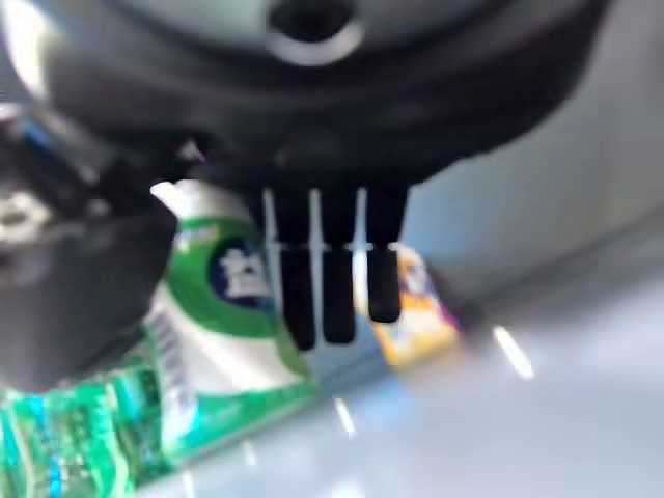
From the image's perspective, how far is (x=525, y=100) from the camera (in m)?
0.07

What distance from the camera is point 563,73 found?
0.216 feet

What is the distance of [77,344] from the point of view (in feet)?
0.22

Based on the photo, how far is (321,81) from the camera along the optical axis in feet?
0.20

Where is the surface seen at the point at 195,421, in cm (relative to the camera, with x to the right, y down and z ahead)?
(-2.9, 3.5, 6.7)

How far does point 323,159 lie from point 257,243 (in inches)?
1.13

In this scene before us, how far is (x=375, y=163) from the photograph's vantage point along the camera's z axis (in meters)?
0.08

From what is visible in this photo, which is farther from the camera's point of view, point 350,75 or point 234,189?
point 234,189

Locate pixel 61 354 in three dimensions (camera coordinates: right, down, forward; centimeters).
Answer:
(-5.8, 2.0, 6.7)

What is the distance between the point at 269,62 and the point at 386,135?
29mm

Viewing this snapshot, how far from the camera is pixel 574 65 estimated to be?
0.07m

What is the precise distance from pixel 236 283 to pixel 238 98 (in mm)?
42

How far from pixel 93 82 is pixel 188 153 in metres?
0.02

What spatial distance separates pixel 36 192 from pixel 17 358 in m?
0.04

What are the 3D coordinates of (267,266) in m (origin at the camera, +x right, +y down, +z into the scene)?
(-0.017, 0.002, 0.085)

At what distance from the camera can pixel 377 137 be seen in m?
0.07

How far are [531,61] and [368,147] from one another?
0.04m

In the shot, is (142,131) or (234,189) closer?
(142,131)

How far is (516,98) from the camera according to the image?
0.07 metres

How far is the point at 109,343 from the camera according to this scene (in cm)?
7.2
